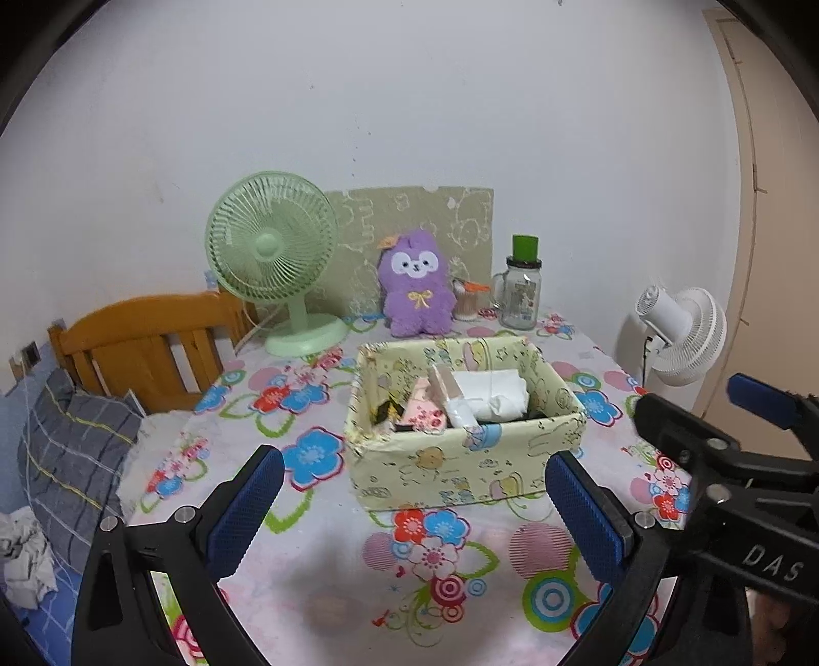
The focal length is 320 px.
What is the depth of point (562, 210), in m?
0.634
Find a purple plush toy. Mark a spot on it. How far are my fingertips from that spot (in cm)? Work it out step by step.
Where the fingertips would meet: pixel (411, 440), depth: about 13.1 cm
Purple plush toy: pixel (419, 304), depth: about 57.3 cm
Forward = object depth - fingertip depth = 57.3 - 13.1 = 44.2 cm
Right of the fingertips: about 1.3 cm
Down from the fingertips: about -13.3 cm
Total distance = sqrt(forward^2 + right^2 + down^2) = sqrt(44.2^2 + 1.3^2 + (-13.3)^2) = 46.2 cm
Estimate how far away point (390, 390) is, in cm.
36.7
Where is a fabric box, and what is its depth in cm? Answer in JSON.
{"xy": [396, 470], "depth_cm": 22.7}
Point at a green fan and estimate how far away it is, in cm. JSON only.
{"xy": [271, 236], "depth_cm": 40.0}
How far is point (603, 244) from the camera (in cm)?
67.7
